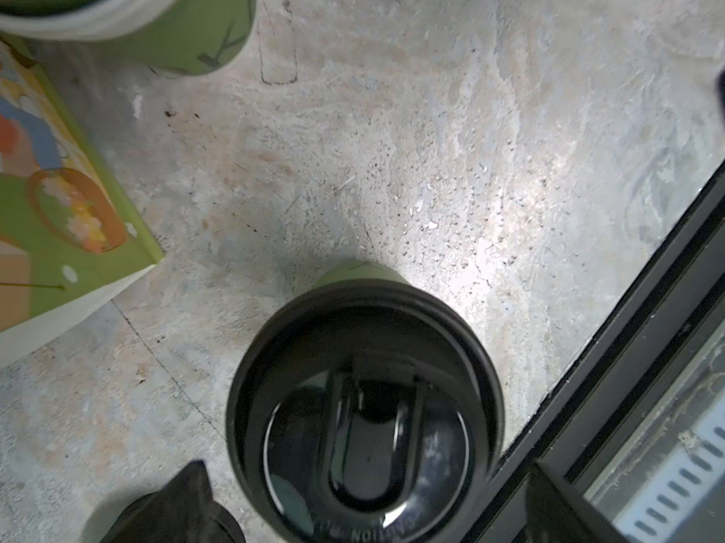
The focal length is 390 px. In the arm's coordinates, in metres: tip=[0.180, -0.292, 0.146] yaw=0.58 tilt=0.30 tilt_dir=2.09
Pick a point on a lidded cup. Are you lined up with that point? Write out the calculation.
Lidded cup: at (365, 428)
Going straight down, the gripper lands at: (366, 453)
Offset right in the image ~ -0.001 m
Offset up in the image ~ 0.006 m
Image right, in the arm's axes = (cos(yaw), sin(yaw)) = (cos(0.58), sin(0.58)) = (0.836, 0.548)
Image up, in the arm's axes = (-sin(yaw), cos(yaw)) = (-0.548, 0.836)
Move = offset right * image right + offset up * image up = -0.001 * (0.836, 0.548) + 0.006 * (-0.548, 0.836) = (-0.004, 0.004) m
Target = tip + move = (0.180, -0.292) + (-0.004, 0.004) = (0.176, -0.288) m
Distance to move = sqrt((-0.004)**2 + 0.004**2) = 0.006 m
Lined up (within 0.02 m)? 0.006 < 0.02, so yes
